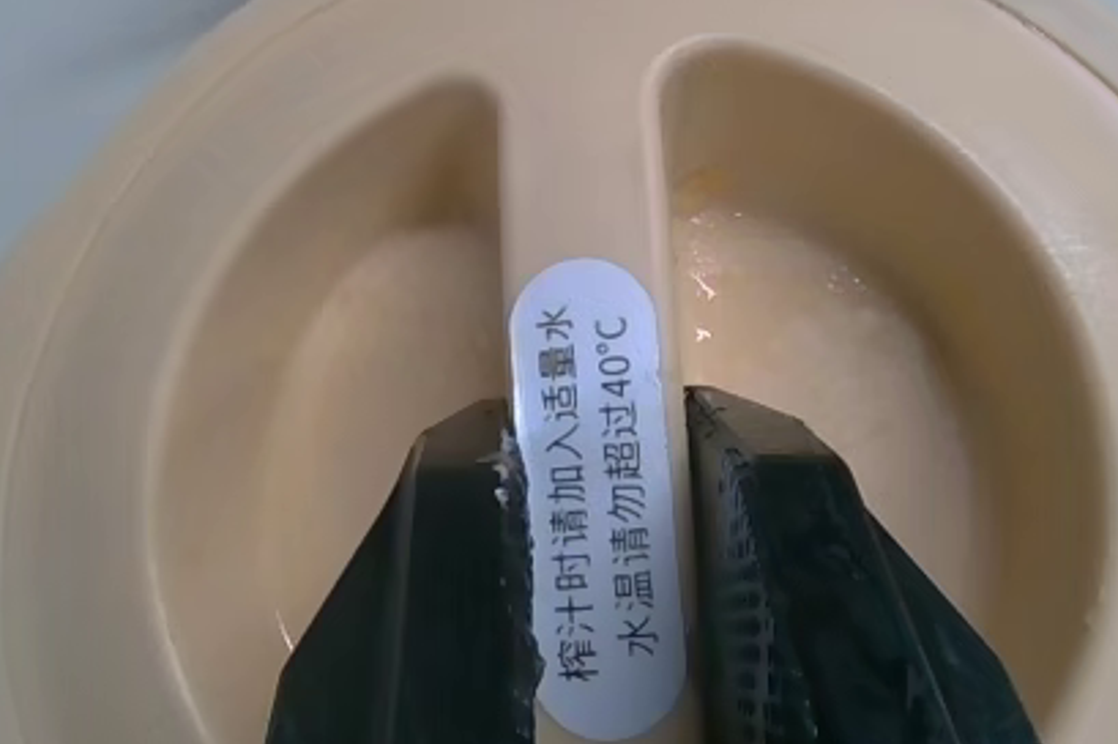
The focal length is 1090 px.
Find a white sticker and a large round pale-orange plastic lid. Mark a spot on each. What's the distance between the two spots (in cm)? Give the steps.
White sticker: pixel (586, 346), depth ≈ 9.3 cm
Large round pale-orange plastic lid: pixel (925, 209), depth ≈ 10.7 cm
Difference across the image ≈ 3.7 cm
Depth difference = 10.7 - 9.3 = 1.4 cm
Straight-line distance = √(difference across the image² + depth difference²) = √(3.7² + 1.4²) = 4.0 cm
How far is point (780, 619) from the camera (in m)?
0.067
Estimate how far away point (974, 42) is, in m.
0.108
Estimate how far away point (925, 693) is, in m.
0.063
